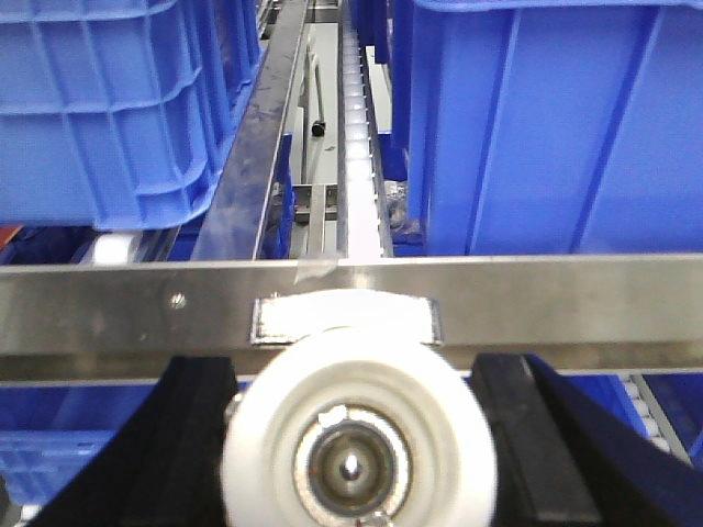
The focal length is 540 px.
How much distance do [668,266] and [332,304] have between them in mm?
206

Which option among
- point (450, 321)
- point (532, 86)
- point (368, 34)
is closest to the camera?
point (532, 86)

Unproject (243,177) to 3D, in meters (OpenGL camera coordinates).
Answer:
(-0.079, 0.050, -0.400)

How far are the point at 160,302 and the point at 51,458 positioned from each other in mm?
519

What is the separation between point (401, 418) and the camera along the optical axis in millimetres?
90

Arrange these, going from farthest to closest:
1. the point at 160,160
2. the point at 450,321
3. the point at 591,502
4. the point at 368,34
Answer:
the point at 368,34
the point at 160,160
the point at 450,321
the point at 591,502

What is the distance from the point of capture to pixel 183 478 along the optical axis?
0.249 feet

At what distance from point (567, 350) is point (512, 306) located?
0.155 feet

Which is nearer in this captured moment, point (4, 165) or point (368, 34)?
point (4, 165)

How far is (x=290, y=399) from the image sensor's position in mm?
89

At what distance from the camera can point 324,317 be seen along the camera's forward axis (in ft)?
0.730

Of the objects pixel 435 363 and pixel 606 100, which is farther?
pixel 606 100

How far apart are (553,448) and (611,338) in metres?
0.268

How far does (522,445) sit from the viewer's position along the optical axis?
83 millimetres

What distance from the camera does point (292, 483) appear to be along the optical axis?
8.4cm

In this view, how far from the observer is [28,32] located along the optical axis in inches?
11.41

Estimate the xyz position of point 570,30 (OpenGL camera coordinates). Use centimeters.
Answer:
(10.6, 10.4, -26.2)

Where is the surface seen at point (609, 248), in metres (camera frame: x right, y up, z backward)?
(0.165, -0.002, -0.347)

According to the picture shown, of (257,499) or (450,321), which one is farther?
(450,321)

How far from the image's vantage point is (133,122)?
32.7 cm

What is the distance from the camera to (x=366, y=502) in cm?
8.5

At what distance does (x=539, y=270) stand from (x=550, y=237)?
51 millimetres

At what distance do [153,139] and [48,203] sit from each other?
0.090m
